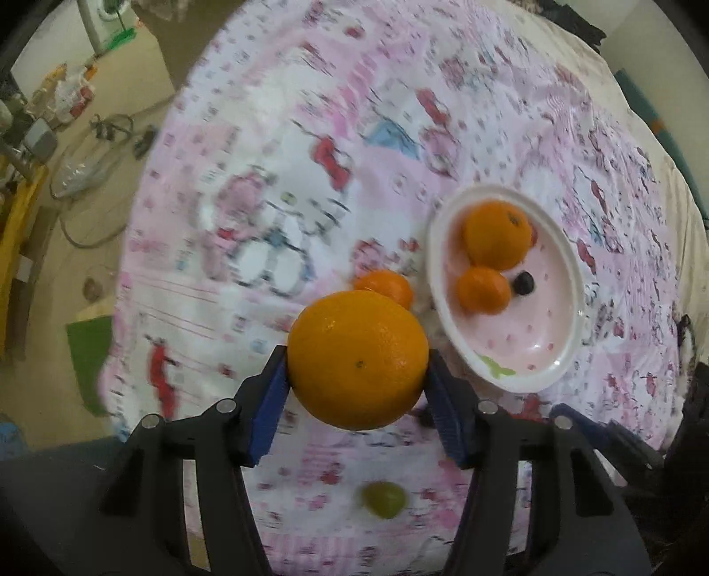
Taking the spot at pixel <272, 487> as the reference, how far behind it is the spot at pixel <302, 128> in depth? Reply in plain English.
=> Subtracting the depth of the spot at pixel <272, 487> from that of the spot at pixel <302, 128> gives 5.1 cm.
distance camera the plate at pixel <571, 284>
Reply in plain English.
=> The distance between the lens and the plate at pixel <571, 284> is 23.1 cm.
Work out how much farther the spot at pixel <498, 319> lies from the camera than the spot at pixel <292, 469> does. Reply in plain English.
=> From the viewpoint, the spot at pixel <498, 319> is farther than the spot at pixel <292, 469> by approximately 7.6 cm.
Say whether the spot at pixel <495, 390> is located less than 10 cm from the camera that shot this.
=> nope
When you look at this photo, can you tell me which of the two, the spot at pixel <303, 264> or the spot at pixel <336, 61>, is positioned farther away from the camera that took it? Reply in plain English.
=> When the spot at pixel <303, 264> and the spot at pixel <336, 61> are compared by camera distance, the farther is the spot at pixel <336, 61>.
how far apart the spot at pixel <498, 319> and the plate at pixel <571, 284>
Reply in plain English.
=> Straight-line distance, the spot at pixel <498, 319> to the plate at pixel <571, 284>: 11.2 cm.
